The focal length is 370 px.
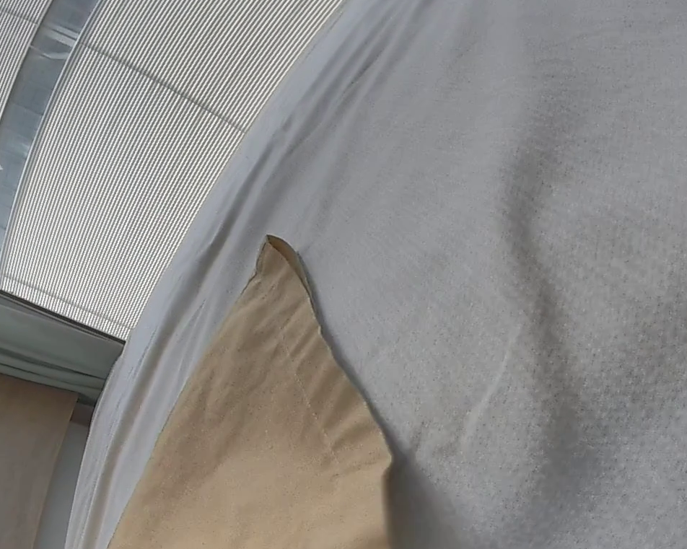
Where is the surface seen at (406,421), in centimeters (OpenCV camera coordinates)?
(1.9, 4.1, 10.2)

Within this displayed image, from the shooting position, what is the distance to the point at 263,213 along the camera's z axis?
0.339m

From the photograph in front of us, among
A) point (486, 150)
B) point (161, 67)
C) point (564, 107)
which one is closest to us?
point (564, 107)

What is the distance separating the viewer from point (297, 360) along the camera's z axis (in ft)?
0.499

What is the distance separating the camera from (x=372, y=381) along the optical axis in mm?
120

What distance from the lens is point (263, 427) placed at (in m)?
0.138

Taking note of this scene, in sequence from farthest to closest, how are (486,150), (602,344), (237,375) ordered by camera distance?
(237,375) → (486,150) → (602,344)

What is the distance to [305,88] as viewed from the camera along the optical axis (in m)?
0.515

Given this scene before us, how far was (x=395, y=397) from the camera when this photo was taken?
10.9 cm

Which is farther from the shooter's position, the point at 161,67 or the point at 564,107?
the point at 161,67

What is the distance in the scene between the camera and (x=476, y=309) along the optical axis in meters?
0.105

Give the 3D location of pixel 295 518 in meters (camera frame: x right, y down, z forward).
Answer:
(-0.014, 0.074, 0.098)

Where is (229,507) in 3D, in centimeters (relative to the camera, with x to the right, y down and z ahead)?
(-4.5, 8.9, 12.3)

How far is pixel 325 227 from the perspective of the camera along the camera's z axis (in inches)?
8.74

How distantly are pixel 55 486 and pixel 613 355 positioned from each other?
134.3 cm

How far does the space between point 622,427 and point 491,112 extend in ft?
0.424

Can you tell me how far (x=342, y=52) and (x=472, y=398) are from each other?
477 mm

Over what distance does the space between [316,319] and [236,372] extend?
4.8 cm

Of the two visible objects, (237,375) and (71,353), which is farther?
(71,353)

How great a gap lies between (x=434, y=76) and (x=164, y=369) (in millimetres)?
388

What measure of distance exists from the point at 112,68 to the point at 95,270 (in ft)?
2.009

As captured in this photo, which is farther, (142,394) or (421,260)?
(142,394)

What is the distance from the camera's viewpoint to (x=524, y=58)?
0.491ft
